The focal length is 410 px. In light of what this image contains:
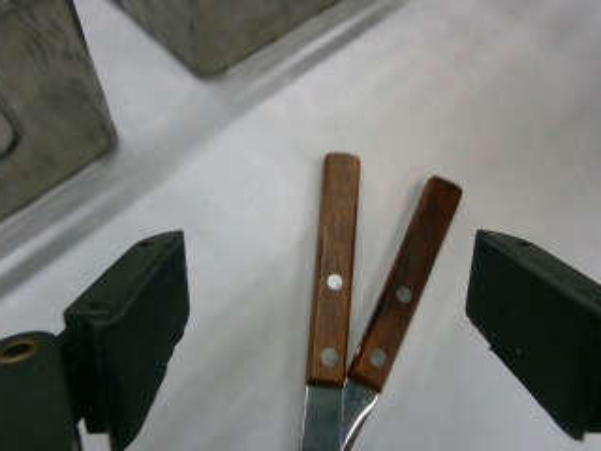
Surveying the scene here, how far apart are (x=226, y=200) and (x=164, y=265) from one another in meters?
0.094

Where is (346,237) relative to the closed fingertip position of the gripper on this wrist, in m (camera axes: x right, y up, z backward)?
(0.010, 0.003, -0.050)

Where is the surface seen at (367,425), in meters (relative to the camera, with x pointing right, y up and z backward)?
(0.024, -0.071, -0.143)

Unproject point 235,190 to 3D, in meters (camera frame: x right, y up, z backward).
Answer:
(-0.028, 0.015, -0.176)

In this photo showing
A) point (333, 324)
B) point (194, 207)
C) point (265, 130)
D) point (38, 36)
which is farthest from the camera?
point (265, 130)

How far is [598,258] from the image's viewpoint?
19.0 centimetres

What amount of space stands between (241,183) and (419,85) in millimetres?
116

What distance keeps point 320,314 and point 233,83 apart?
122 millimetres

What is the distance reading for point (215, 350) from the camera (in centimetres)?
14.6

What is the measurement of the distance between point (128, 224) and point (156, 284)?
0.094m

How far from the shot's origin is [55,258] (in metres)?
0.151

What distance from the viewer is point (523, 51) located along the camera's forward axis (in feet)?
0.813

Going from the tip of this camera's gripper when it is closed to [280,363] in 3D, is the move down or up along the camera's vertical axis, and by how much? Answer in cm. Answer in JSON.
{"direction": "down", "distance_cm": 4.3}

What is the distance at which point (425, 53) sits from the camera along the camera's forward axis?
0.765 feet

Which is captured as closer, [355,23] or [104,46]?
[104,46]

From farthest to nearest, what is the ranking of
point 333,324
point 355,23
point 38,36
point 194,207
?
point 355,23 → point 194,207 → point 333,324 → point 38,36

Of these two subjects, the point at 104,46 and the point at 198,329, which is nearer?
the point at 198,329

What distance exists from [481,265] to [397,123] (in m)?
0.132

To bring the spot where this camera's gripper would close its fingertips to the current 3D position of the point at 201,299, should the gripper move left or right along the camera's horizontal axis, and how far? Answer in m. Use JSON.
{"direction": "left", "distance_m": 0.046}

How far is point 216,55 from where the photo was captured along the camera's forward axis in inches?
7.44

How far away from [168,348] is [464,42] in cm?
24.4

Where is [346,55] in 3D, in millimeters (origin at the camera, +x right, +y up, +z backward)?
(25, 93, -222)

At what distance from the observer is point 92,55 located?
0.196 m

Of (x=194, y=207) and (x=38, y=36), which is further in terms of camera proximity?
(x=194, y=207)

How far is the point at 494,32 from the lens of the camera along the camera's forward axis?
0.251 m

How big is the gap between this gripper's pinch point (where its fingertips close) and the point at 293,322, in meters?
0.052

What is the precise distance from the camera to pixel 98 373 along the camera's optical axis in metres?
0.062
